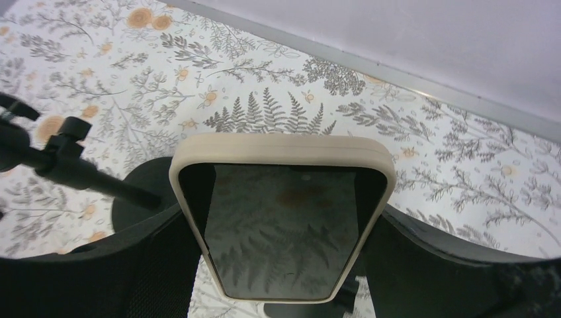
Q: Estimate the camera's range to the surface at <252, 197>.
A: About 9.9 centimetres.
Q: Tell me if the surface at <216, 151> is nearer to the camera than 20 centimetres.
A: yes
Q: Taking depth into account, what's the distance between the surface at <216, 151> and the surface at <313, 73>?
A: Approximately 29.8 centimetres.
